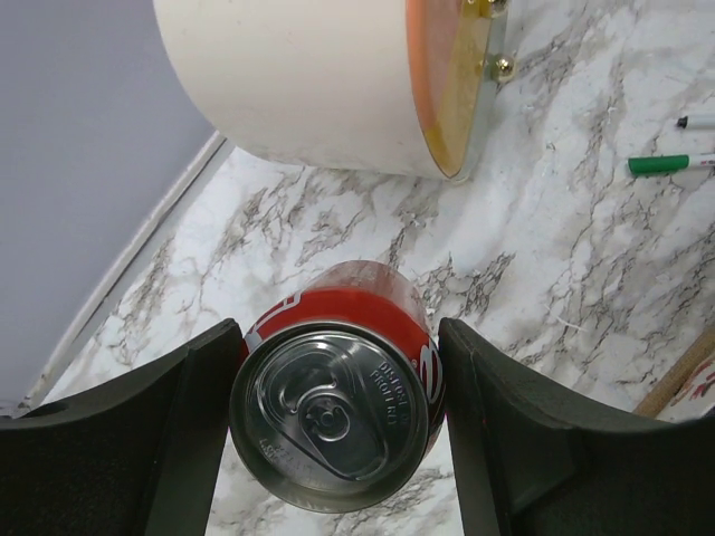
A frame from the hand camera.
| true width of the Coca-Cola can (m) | 0.061 |
